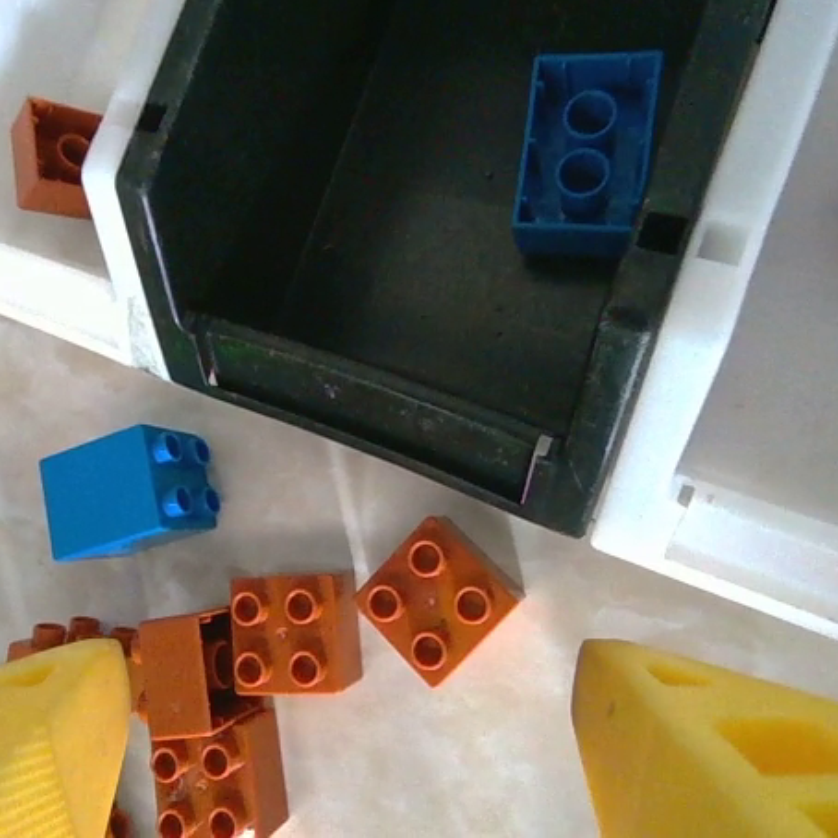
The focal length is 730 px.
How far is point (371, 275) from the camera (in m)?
0.223
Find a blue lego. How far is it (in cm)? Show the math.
Pixel: (591, 109)
Opposite edges: (573, 255), (598, 54)
Apparent size = sqrt((598 - 573)^2 + (255 - 54)^2) = 203 px
Real size ≈ 5.1 cm
Distance from the camera = focal length * real size / apparent size = 730 * 5.1 / 203 = 18.3 cm
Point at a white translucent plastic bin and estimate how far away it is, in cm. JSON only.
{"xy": [776, 477], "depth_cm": 17.9}
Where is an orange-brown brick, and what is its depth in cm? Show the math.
Pixel: (434, 598)
Opposite edges: (391, 643), (481, 553)
Apparent size = sqrt((481 - 391)^2 + (643 - 553)^2) = 127 px
Real size ≈ 3.3 cm
Distance from the camera = focal length * real size / apparent size = 730 * 3.3 / 127 = 19.0 cm
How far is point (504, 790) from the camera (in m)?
0.192
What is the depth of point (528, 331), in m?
0.204
